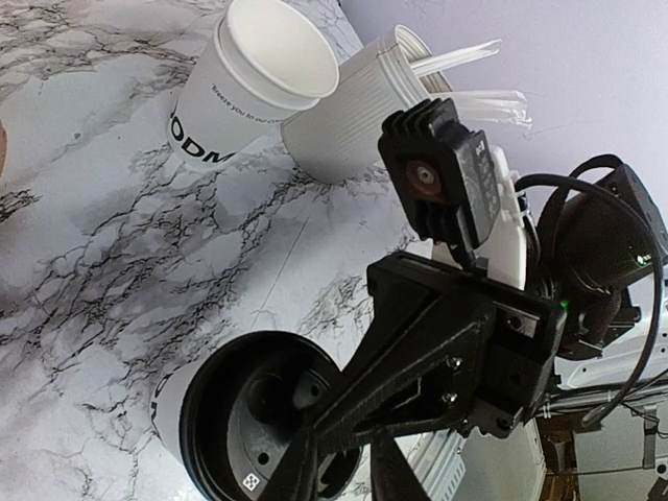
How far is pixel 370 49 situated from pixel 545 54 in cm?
40.5

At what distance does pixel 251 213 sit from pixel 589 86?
0.57 meters

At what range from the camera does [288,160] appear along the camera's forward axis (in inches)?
13.62

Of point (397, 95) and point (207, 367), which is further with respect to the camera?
point (397, 95)

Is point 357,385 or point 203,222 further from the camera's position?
point 203,222

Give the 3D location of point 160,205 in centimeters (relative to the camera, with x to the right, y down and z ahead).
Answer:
(-13.3, -3.8, 23.5)

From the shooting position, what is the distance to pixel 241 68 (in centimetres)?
17.1

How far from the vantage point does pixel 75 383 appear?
161mm

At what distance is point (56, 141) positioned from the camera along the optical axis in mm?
182

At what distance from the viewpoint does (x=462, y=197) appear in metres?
0.11

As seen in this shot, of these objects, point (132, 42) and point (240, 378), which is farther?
point (132, 42)

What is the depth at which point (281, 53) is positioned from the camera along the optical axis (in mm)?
190

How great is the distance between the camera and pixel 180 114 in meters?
0.23

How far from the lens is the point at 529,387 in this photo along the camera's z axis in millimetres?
132

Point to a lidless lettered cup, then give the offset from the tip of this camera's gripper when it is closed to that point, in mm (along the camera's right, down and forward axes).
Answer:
(245,89), offset (-55, -148, 87)

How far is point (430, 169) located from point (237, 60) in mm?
129

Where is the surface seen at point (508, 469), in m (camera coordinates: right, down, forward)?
(0.329, 0.413, 0.550)

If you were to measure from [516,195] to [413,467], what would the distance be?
0.35 metres
